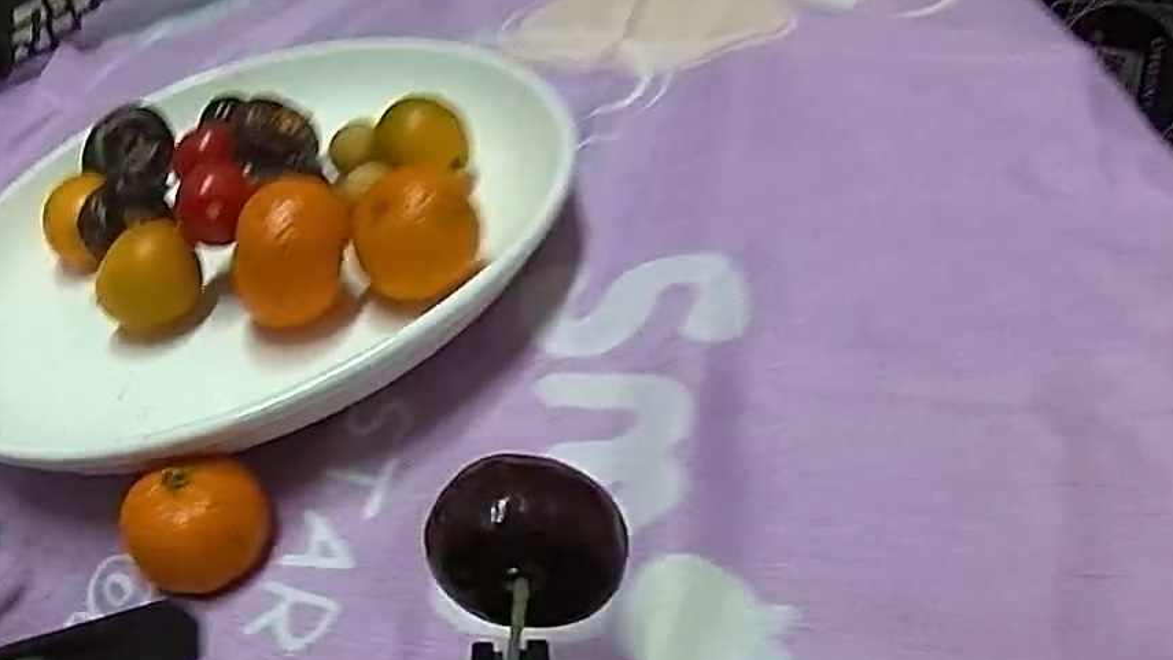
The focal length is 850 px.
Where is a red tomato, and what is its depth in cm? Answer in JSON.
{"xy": [216, 187], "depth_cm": 25.0}
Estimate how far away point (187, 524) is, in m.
0.192
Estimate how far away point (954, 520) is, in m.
0.184
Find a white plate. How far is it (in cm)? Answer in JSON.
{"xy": [17, 367], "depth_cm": 27.3}
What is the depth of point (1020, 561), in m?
0.173
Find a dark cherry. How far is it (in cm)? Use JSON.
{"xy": [542, 520], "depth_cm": 12.4}
